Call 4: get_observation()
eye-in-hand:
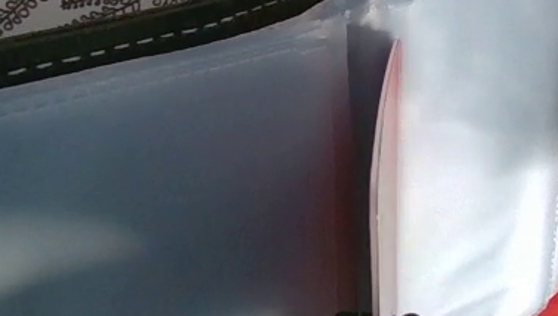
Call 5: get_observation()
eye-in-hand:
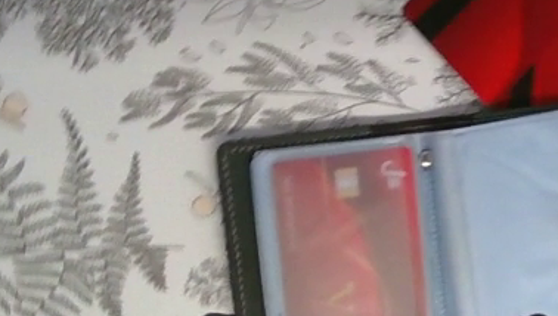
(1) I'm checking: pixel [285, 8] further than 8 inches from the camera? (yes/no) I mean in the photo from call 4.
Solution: no
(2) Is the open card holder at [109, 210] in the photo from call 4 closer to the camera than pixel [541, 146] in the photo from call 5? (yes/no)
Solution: yes
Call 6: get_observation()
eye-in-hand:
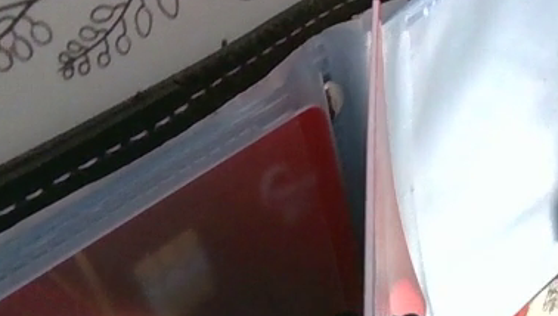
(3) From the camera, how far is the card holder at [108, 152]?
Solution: about 3.1 inches
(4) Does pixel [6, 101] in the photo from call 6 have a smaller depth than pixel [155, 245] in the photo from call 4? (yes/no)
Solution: yes
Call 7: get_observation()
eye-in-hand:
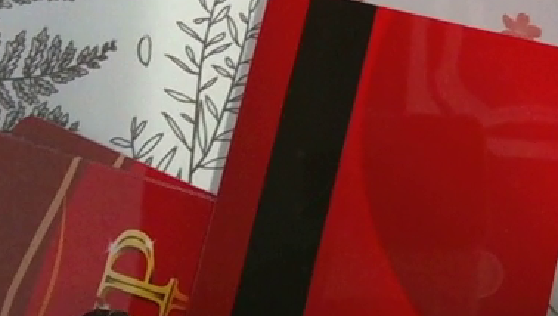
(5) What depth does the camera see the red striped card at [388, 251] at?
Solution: about 3.9 inches
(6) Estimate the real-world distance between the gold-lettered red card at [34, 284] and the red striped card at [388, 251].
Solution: about 2.3 inches
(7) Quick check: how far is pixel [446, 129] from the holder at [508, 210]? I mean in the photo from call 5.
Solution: about 1.6 inches
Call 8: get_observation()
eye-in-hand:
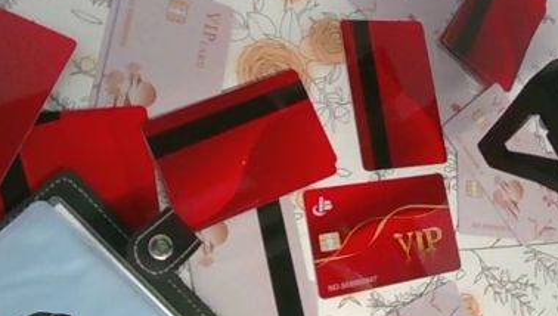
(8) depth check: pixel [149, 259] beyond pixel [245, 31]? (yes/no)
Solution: no
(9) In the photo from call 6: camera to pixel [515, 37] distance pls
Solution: about 4.6 inches
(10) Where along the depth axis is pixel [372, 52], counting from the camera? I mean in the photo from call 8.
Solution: about 13.9 inches
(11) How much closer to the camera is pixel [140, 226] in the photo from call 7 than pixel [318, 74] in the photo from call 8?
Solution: 9.2 inches
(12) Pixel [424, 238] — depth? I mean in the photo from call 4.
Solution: about 5.3 inches
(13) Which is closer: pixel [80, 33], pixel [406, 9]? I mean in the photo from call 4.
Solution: pixel [80, 33]
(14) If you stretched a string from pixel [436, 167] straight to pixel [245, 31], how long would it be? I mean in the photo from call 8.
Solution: about 5.0 inches
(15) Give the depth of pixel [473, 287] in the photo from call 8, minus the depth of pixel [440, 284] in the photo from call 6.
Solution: 8.2 inches
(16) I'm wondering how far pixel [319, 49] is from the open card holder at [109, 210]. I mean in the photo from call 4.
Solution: about 1.5 inches
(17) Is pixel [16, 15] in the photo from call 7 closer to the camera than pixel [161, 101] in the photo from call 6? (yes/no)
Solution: no
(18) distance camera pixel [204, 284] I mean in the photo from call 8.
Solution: about 11.7 inches
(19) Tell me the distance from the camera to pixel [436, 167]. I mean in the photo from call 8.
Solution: about 13.9 inches
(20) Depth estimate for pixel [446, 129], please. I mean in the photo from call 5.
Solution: about 9.6 inches
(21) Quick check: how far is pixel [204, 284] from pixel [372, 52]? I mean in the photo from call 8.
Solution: about 6.1 inches
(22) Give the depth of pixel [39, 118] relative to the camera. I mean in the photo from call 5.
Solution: about 9.2 inches
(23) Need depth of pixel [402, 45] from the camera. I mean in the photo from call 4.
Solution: about 4.4 inches
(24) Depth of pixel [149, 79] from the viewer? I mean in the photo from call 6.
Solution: about 3.2 inches
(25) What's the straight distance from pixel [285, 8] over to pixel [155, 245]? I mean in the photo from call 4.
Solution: about 1.6 inches
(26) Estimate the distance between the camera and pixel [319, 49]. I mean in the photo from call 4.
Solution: about 4.0 inches
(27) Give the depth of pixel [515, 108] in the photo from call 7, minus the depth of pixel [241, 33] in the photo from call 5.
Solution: -5.6 inches
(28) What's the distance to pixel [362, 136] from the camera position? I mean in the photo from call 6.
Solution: about 4.1 inches
